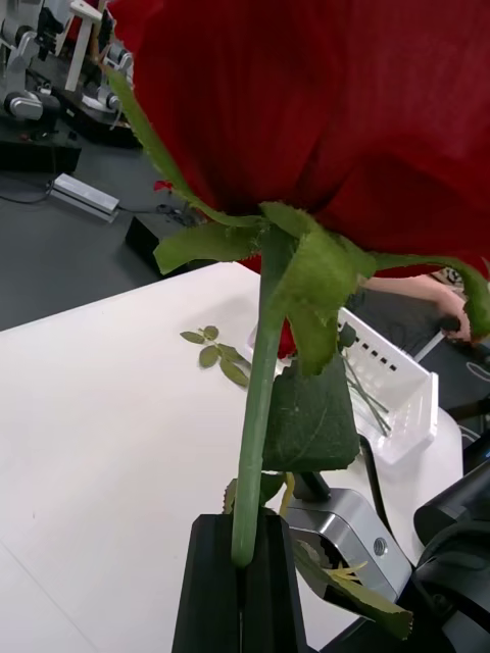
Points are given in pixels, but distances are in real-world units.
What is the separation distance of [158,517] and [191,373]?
24.9 cm

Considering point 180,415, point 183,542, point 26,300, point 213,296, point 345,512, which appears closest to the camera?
point 345,512

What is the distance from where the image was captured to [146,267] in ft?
7.447

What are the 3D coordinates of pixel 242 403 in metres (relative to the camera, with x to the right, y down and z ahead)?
(0.000, 0.126, 0.657)

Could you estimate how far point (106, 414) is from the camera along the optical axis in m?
0.513

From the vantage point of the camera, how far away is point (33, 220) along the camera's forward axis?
6.781ft

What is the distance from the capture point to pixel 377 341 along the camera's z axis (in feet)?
2.890

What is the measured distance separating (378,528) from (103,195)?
265.6 cm

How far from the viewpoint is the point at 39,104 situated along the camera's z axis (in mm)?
2359

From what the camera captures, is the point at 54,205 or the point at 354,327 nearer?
the point at 354,327

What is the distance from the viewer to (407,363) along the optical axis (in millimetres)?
858

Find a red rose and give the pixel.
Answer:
(306, 112)

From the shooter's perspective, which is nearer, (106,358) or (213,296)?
(106,358)

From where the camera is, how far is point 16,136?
2.278 meters

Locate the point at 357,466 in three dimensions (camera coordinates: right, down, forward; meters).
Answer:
(0.196, 0.239, 0.679)

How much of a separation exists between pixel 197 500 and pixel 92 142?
11.497 ft

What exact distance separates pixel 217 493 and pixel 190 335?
0.301m

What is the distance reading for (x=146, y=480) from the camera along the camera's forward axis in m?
0.472
